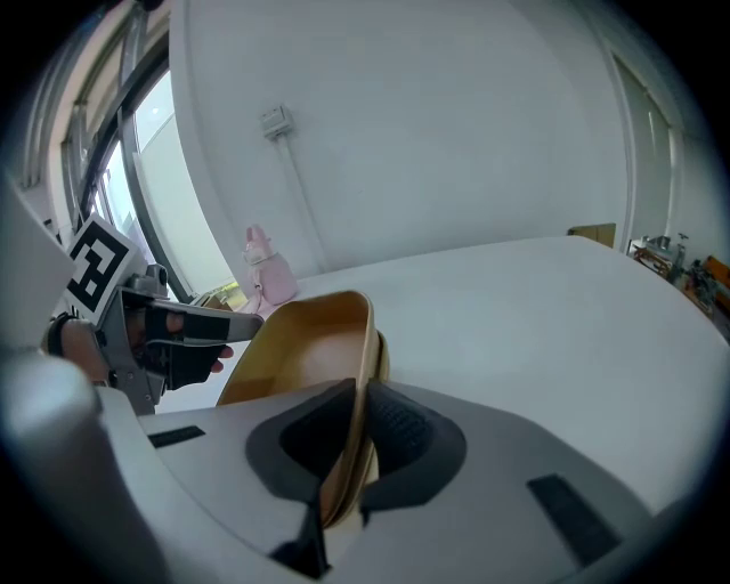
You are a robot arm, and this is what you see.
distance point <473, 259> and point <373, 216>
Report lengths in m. about 0.313 m
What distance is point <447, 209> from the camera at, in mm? about 479 mm
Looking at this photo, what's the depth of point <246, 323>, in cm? about 14.4 cm
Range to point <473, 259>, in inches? about 14.5 in
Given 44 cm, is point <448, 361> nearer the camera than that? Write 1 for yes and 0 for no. 1
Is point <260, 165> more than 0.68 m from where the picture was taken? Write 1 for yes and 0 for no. 0
